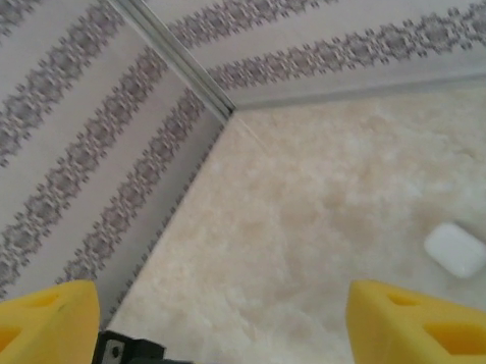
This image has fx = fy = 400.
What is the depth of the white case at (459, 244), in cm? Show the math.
Real span ≈ 4.7 cm
Edge pixels: (442, 267), (470, 232)
Apparent span = √((470 − 442)² + (267 − 232)²) = 45 px
Depth = focal length × real span / apparent span = 400 × 4.7 / 45 = 41.8 cm
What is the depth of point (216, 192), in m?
0.78
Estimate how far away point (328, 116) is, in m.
0.71
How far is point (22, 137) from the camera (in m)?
0.70
